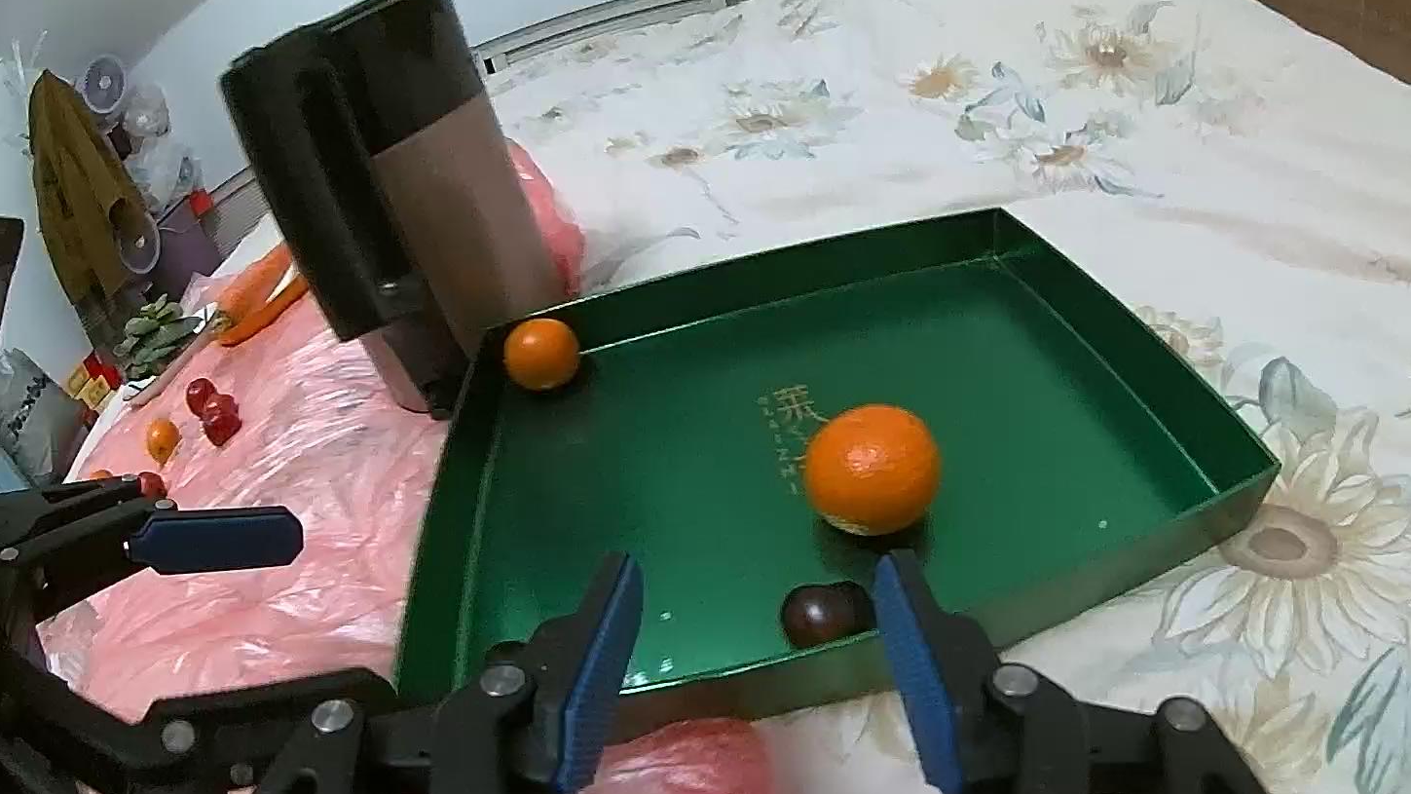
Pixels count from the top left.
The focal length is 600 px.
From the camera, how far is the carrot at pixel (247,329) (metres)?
approx. 0.46 metres

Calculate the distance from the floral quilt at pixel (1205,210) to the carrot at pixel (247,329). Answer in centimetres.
approx. 86 centimetres

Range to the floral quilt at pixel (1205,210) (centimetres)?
approx. 31 centimetres

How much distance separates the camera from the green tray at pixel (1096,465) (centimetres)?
approx. 21 centimetres

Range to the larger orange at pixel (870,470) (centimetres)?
approx. 18 centimetres

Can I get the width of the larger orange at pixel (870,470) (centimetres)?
approx. 4 centimetres

